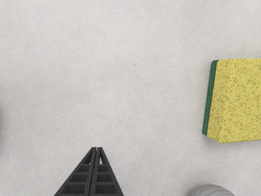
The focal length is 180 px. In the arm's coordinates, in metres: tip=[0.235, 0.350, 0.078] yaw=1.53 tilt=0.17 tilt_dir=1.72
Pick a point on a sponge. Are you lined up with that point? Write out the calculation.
Sponge: at (238, 100)
Spot straight below the gripper: (95, 143)
Error right in the picture ≈ 0.111 m
Error up in the picture ≈ 0.040 m
Picture right, in the arm's axes = (cos(yaw), sin(yaw)) = (cos(1.53), sin(1.53)) = (0.041, 0.999)
Picture up, in the arm's axes = (-sin(yaw), cos(yaw)) = (-0.999, 0.041)
Move = error right * picture right + error up * picture up = 0.111 * (0.041, 0.999) + 0.040 * (-0.999, 0.041) = (-0.035, 0.113) m
New position = tip + move = (0.235, 0.350) + (-0.035, 0.113) = (0.200, 0.463) m
Distance to move = sqrt((-0.035)^2 + 0.113^2) = 0.118 m
Lined up (within 0.02 m)? 0.118 >= 0.02, so no
